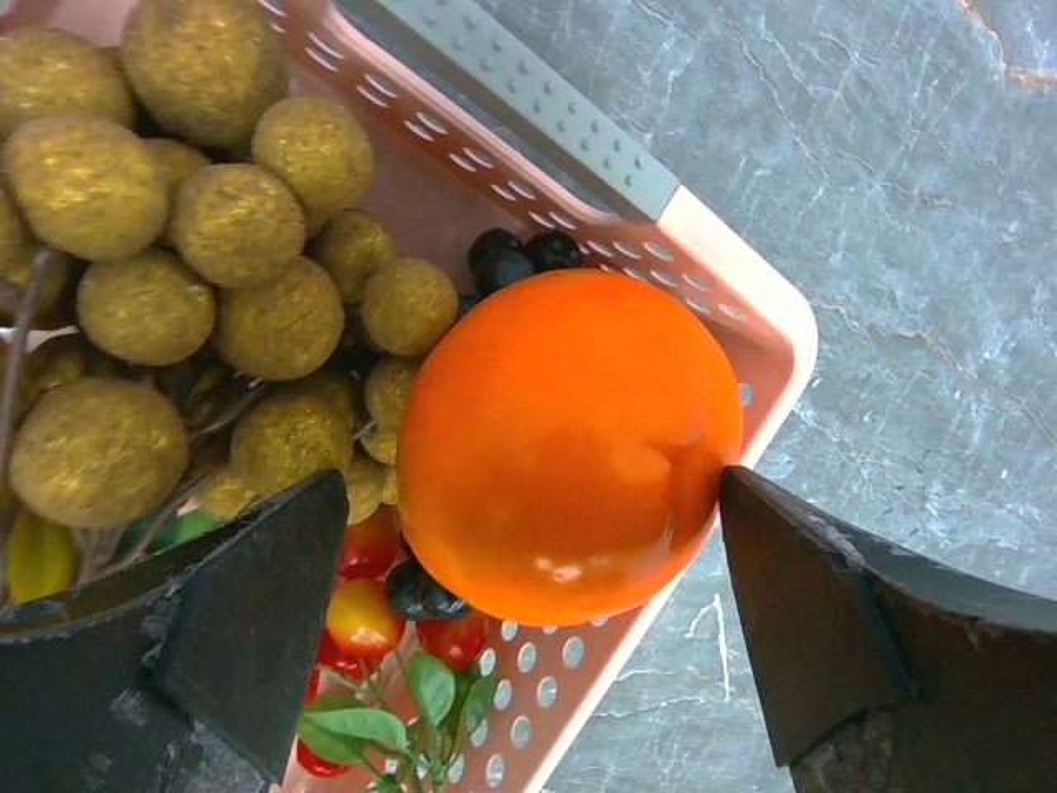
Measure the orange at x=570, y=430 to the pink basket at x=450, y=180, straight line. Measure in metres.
0.113 m
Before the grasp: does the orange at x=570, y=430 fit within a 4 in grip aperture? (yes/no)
yes
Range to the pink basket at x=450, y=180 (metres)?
0.201 m
